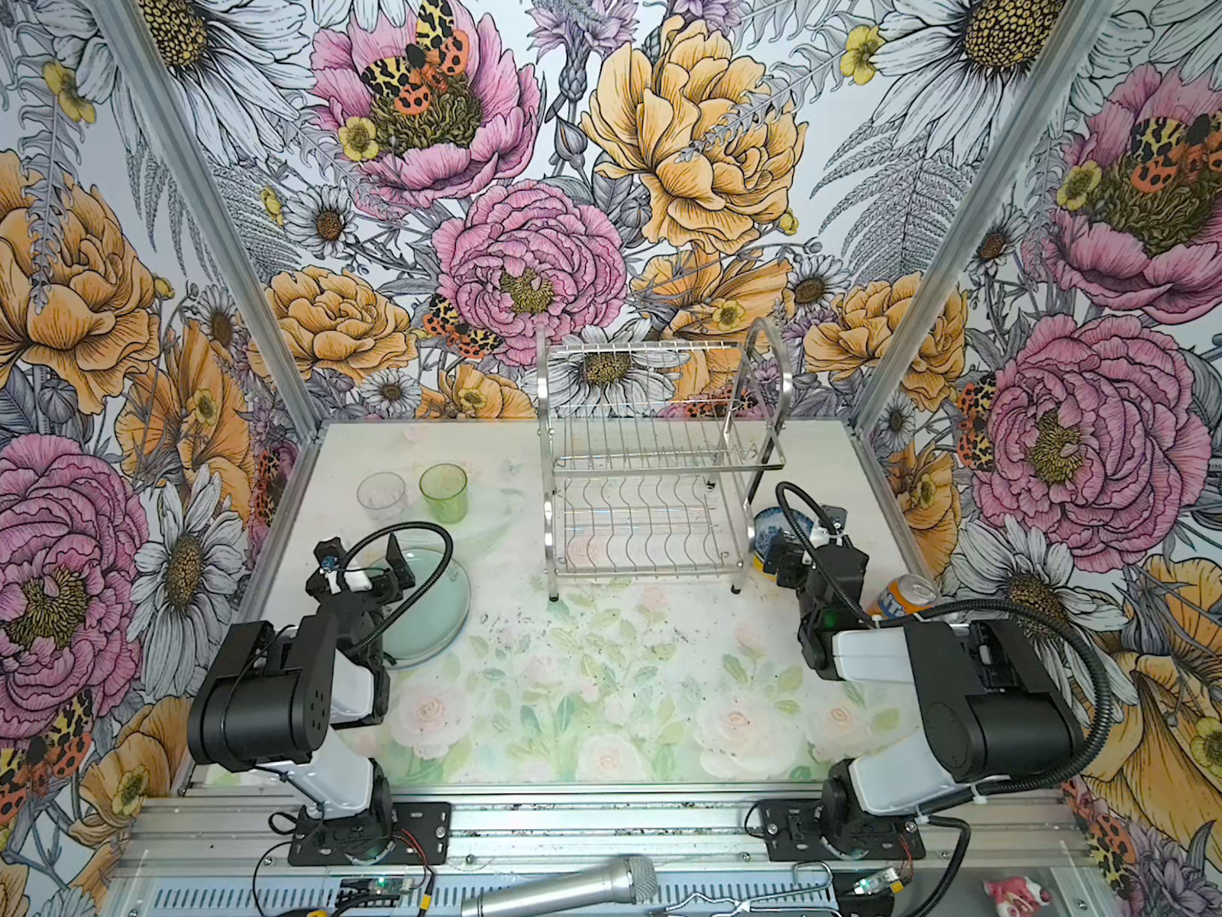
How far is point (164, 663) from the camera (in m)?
0.823
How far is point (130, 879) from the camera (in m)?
0.727
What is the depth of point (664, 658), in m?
0.911
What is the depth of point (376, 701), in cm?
71.4
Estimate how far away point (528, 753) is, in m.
0.823
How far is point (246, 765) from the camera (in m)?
0.490
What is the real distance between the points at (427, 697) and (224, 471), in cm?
50.6
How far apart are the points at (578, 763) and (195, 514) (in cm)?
68.6
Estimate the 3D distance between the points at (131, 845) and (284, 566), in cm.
41.9
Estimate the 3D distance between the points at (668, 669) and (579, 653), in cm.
14.1
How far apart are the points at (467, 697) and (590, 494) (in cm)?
40.1
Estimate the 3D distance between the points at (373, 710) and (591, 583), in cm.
41.9
